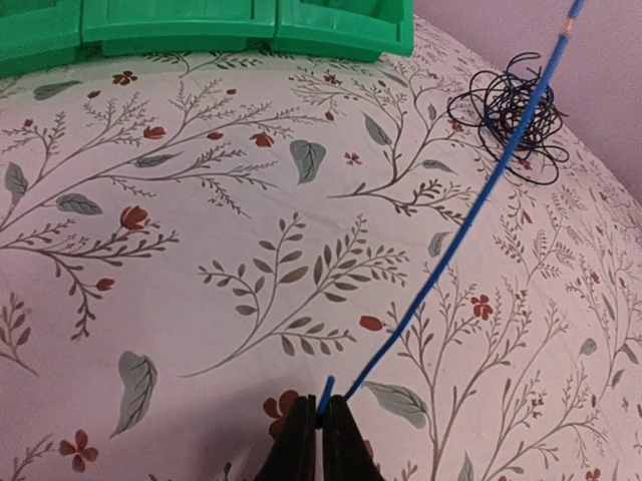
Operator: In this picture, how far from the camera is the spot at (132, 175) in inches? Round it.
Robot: 5
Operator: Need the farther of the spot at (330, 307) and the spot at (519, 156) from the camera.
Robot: spot at (519, 156)
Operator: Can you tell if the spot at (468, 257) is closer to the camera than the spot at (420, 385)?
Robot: No
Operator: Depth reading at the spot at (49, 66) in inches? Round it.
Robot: 6
